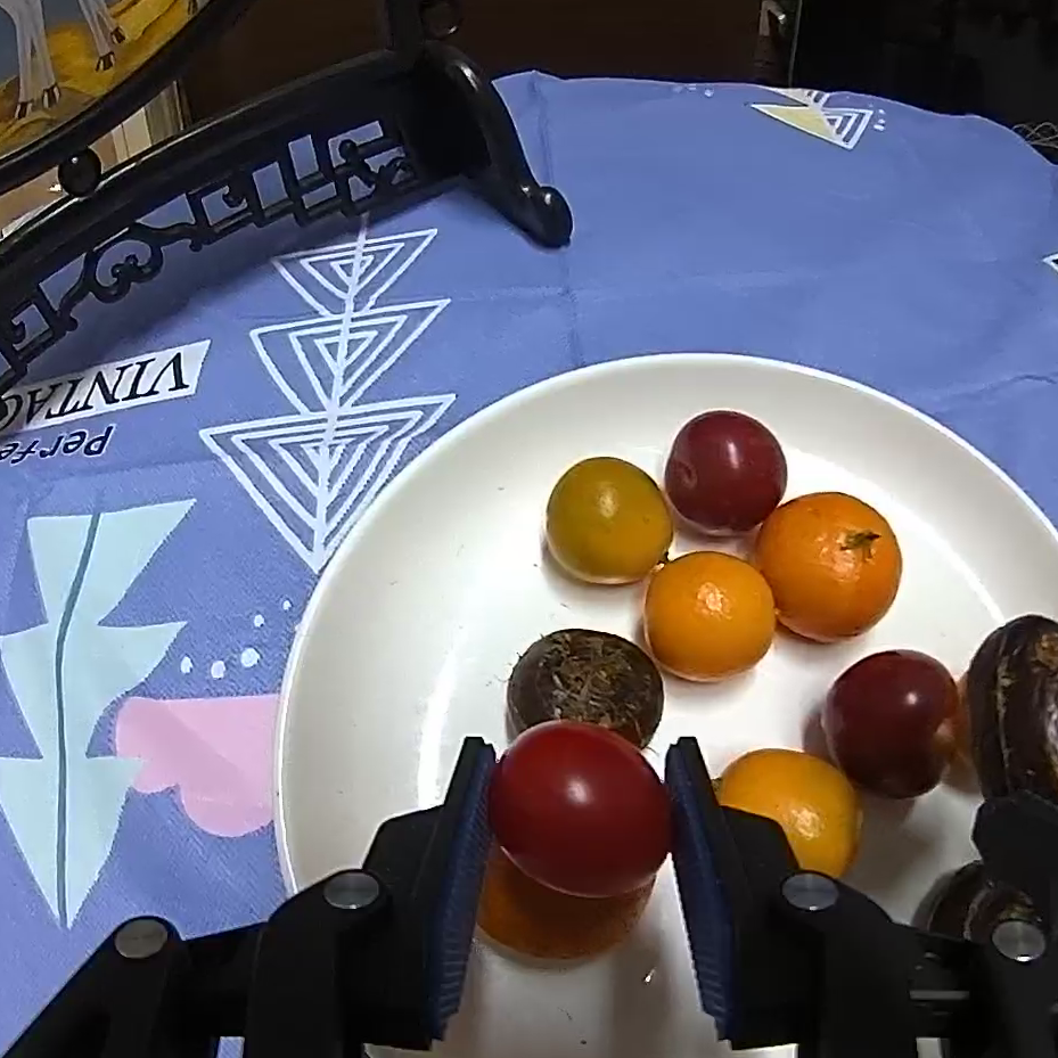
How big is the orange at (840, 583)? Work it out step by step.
Real size ≈ 4.2 cm
Endpoints: (803, 496), (861, 632)
Apparent size = √((861 − 803)² + (632 − 496)²) = 148 px
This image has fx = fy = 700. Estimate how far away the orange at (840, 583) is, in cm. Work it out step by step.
Distance from the camera = focal length × real size ÷ apparent size = 700 × 4.2 ÷ 148 = 19.9 cm
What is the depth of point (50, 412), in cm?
26.4
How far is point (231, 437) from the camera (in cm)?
25.2
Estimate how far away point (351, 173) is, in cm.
28.6
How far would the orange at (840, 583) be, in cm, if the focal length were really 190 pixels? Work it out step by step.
Distance from the camera = focal length × real size ÷ apparent size = 190 × 4.2 ÷ 148 = 5.4 cm
